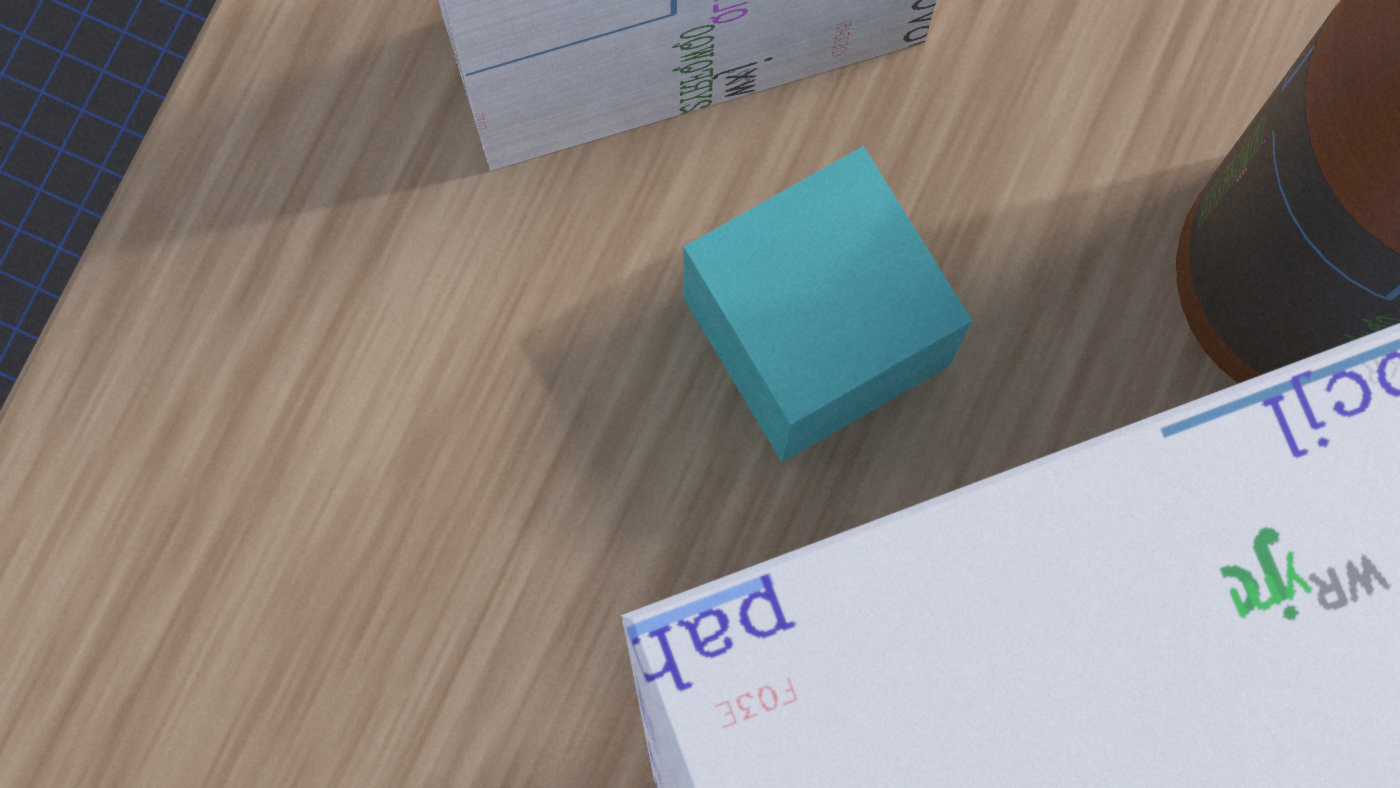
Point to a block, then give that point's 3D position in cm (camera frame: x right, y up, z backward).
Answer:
(823, 303), at (2.5, 1.8, -49.6)

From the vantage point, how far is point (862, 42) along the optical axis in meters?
0.538

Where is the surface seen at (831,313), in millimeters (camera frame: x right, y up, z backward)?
(27, 16, -495)

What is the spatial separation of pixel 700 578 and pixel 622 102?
0.104m

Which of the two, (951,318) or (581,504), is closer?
(951,318)

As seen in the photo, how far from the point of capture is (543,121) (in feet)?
1.716

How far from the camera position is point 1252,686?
0.739ft

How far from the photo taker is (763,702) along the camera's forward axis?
0.224 meters

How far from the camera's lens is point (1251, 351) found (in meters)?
0.514

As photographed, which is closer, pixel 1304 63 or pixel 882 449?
pixel 1304 63

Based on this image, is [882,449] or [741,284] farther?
[882,449]

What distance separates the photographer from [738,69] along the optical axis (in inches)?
20.86

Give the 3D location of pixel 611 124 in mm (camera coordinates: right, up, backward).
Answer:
(-20, 59, -539)

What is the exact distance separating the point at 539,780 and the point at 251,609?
0.072m

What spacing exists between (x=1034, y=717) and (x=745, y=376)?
0.959 ft

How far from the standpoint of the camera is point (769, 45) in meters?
0.521

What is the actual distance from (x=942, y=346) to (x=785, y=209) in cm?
4.3

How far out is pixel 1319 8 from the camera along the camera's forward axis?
555 millimetres
